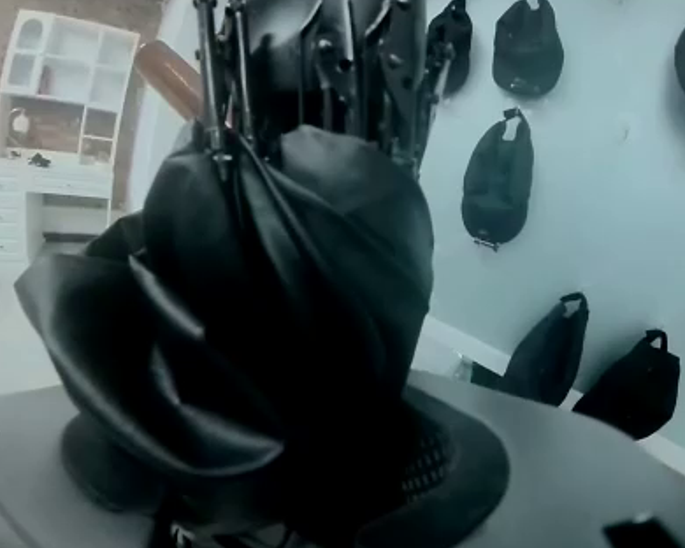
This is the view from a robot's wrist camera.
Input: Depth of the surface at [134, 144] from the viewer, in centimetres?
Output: 157.5
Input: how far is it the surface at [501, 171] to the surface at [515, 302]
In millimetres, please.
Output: 263
